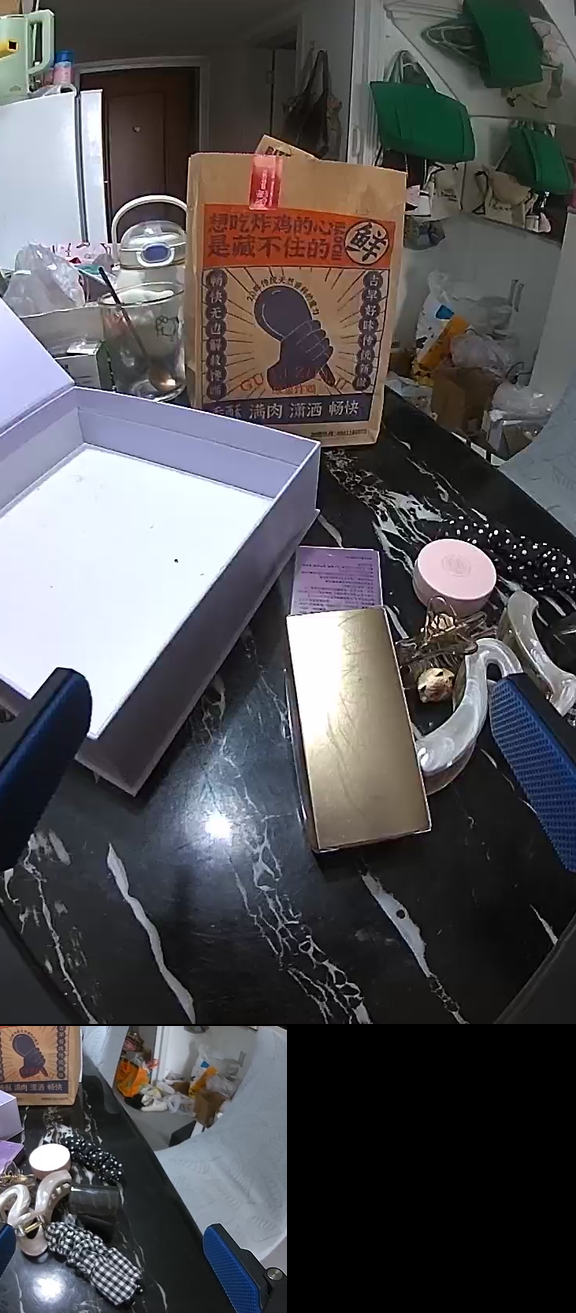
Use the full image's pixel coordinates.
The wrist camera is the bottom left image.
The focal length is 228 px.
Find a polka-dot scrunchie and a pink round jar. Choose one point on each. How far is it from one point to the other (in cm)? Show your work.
Polka-dot scrunchie: pixel (92, 1156), depth: about 27.4 cm
Pink round jar: pixel (50, 1157), depth: about 26.6 cm
Gap in the image plane: about 5.1 cm
Depth gap = 27.4 - 26.6 = 0.8 cm
Distance = sqrt(gap in the image plane^2 + depth gap^2) = sqrt(5.1^2 + 0.8^2) = 5.2 cm
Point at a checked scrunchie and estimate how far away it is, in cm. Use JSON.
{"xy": [96, 1257], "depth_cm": 17.0}
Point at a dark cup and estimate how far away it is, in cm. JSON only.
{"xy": [94, 1199], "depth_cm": 19.5}
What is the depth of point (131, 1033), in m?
2.37
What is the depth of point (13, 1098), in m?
0.31
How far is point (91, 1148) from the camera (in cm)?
27.8
